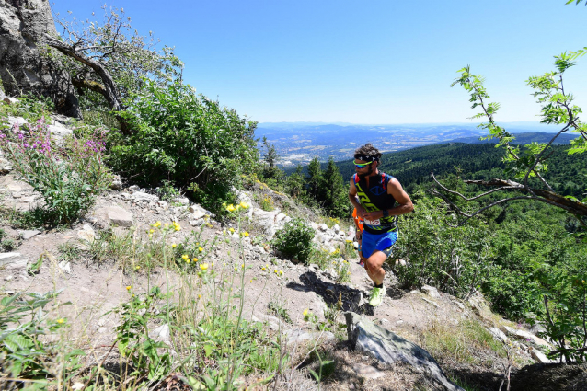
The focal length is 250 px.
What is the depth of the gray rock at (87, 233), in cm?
306.2
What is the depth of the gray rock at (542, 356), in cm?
355.7
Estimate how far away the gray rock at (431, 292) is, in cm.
468.6
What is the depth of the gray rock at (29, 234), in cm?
273.8
